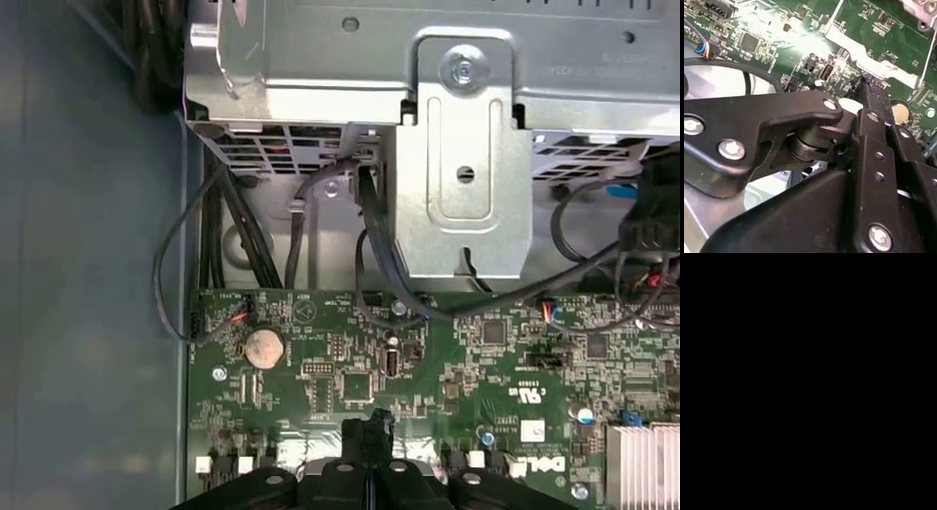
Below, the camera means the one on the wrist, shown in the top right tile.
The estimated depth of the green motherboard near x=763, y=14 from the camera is 204 mm.
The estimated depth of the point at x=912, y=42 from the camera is 196 mm.
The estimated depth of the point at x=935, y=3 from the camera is 174 mm.
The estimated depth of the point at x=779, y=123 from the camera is 94 mm.
